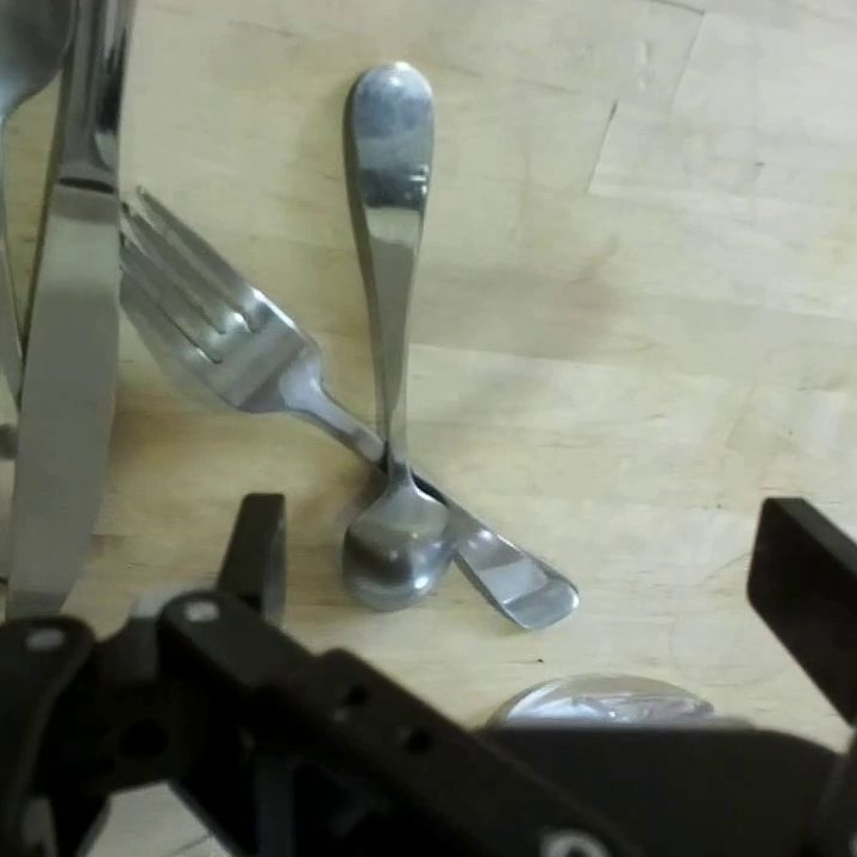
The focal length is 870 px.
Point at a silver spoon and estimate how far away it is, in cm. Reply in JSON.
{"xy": [399, 543], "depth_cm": 26.2}
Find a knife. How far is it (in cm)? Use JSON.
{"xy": [72, 331], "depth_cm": 21.0}
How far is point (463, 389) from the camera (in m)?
0.25
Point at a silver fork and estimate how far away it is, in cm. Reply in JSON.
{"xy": [208, 323], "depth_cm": 21.4}
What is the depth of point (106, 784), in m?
0.11
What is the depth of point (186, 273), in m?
0.21
